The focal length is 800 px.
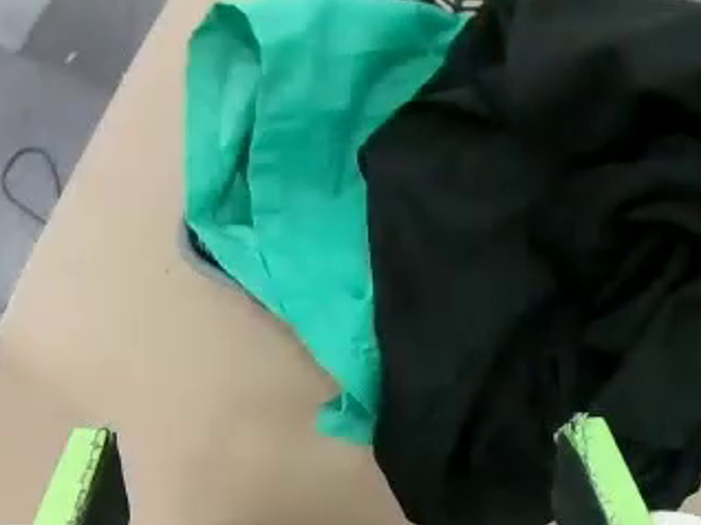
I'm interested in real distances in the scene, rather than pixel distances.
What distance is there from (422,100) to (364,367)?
0.417ft

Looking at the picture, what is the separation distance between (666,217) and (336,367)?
0.514 feet

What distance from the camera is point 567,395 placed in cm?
33.0

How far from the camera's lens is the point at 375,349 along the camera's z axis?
0.351 meters

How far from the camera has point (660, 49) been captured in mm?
276

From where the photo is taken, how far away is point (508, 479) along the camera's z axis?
0.360 m

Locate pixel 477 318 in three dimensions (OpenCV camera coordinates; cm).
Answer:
(5.3, 2.4, 33.3)

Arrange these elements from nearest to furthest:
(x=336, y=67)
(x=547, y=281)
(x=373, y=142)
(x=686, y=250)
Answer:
(x=686, y=250) → (x=547, y=281) → (x=373, y=142) → (x=336, y=67)

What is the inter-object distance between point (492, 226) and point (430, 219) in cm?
2.7

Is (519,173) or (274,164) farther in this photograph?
(274,164)

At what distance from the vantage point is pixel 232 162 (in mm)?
411

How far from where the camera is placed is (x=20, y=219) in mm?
1492

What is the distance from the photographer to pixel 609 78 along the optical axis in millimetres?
287

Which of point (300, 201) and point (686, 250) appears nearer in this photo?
point (686, 250)

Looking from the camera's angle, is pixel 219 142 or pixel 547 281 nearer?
pixel 547 281

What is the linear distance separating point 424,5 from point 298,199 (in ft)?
0.473

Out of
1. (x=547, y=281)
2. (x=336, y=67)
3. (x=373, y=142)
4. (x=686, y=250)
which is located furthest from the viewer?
(x=336, y=67)

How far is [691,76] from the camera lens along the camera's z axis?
0.269 m

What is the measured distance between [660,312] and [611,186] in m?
0.054

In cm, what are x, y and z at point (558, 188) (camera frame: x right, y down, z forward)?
(8.6, -3.0, 32.2)

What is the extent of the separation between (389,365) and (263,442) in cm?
18.8

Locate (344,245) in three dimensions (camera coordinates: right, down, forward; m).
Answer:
(-0.003, -0.008, 0.398)

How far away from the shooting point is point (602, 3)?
307 mm
